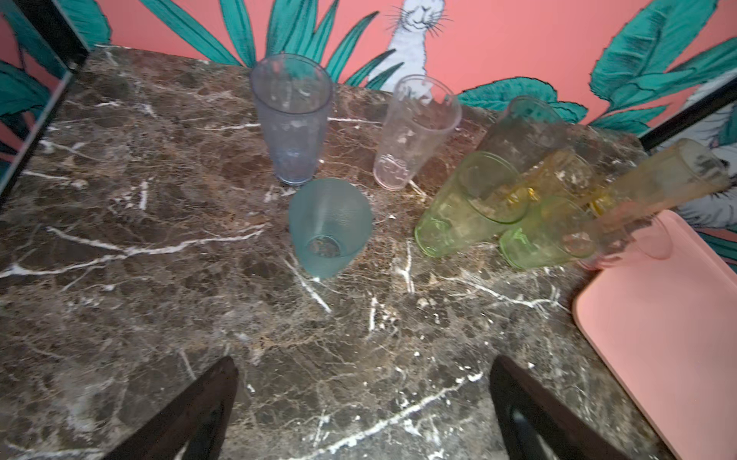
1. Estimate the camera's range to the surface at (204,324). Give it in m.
0.286m
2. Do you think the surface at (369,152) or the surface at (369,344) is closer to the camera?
The surface at (369,344)
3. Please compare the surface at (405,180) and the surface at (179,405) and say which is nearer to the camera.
The surface at (179,405)
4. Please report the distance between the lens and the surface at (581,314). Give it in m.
0.386m
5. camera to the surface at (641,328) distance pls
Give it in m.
0.402m
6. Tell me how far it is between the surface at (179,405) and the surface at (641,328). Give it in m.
0.599m
